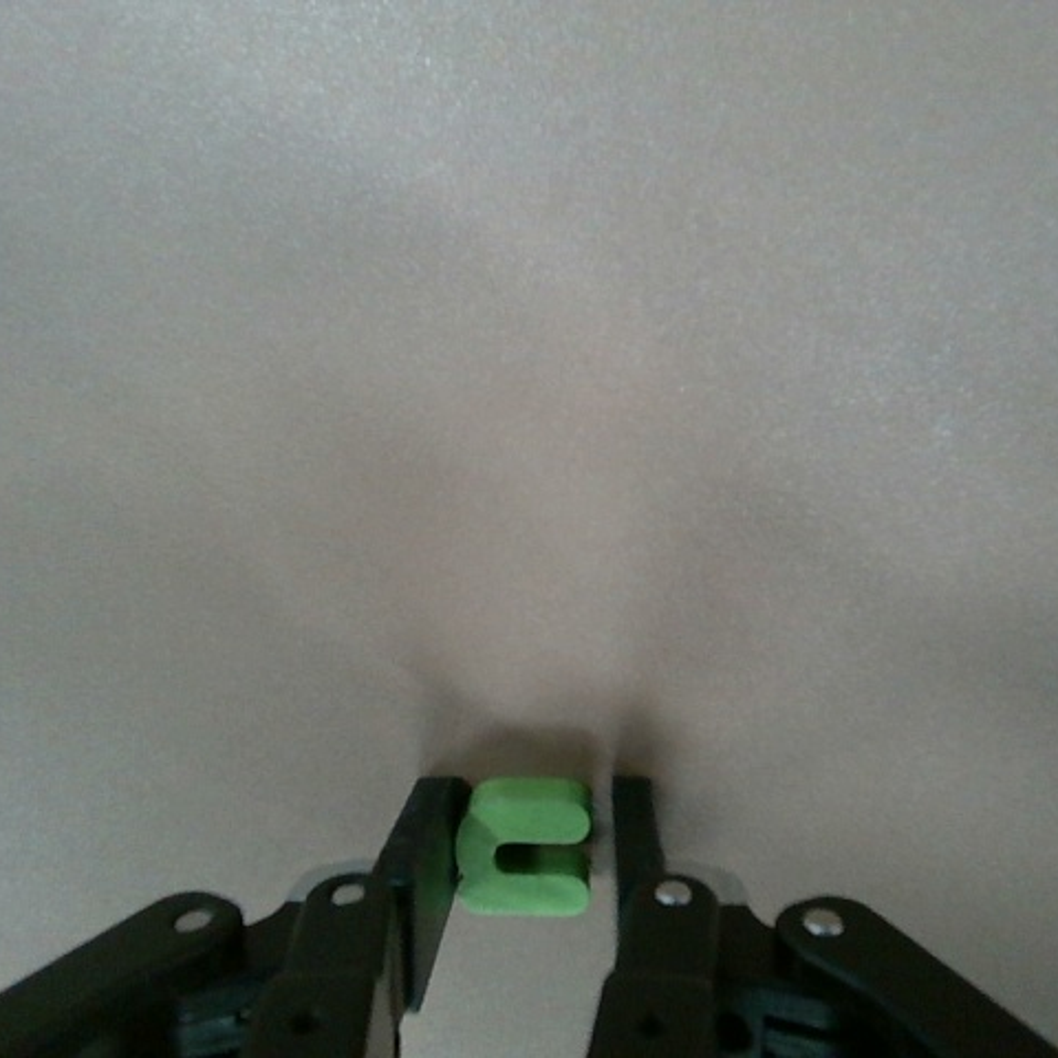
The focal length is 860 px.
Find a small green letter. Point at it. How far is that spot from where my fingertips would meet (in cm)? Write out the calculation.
Where the fingertips would meet: pixel (528, 861), depth ≈ 16.4 cm
Small green letter: pixel (523, 865), depth ≈ 15.1 cm
Ahead = object depth − fingertip depth = 15.1 − 16.4 = -1.3 cm
Right of the fingertips ≈ 0.0 cm
Down from the fingertips ≈ -0.4 cm
Total distance = √(ahead² + right² + down²) = √((-1.3)² + 0.0² + (-0.4)²) = 1.4 cm
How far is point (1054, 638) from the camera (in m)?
0.145
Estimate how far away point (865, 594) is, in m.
0.144
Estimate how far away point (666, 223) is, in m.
0.133
